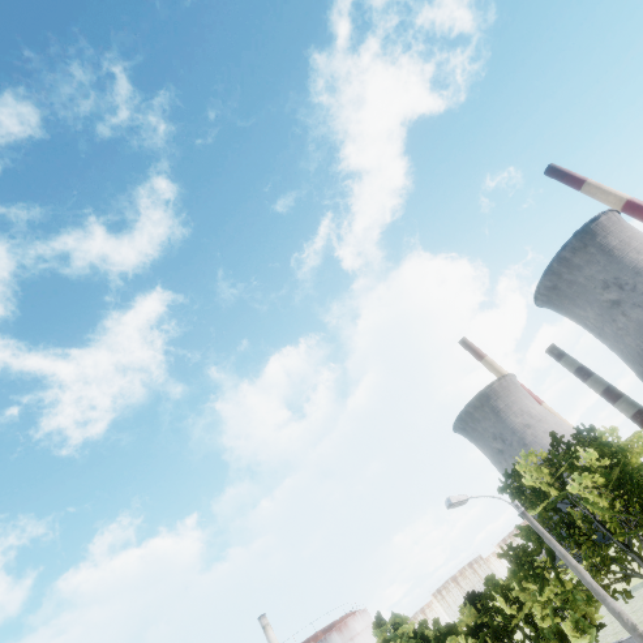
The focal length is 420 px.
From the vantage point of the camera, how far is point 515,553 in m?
17.0

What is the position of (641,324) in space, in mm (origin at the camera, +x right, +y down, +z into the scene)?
(59491, 1019, 77825)

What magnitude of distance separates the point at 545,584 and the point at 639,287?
81301 millimetres

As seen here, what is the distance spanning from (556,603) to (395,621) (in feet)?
55.7

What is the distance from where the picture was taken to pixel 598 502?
16.4 meters

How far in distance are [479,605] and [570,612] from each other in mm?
7294

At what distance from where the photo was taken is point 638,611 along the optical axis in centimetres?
3169

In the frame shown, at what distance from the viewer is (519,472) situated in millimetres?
19285

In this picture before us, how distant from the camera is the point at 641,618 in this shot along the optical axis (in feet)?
97.3

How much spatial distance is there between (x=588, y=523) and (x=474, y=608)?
40.1 feet

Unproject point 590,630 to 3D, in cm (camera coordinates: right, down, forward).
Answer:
(1441, 1666, 2115)

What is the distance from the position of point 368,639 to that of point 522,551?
68.7 metres

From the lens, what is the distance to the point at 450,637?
2913cm

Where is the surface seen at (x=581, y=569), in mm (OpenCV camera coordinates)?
(8776, 8440, 13491)

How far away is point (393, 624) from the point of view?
3456 centimetres

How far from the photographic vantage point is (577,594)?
75.5ft

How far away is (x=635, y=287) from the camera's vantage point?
259ft
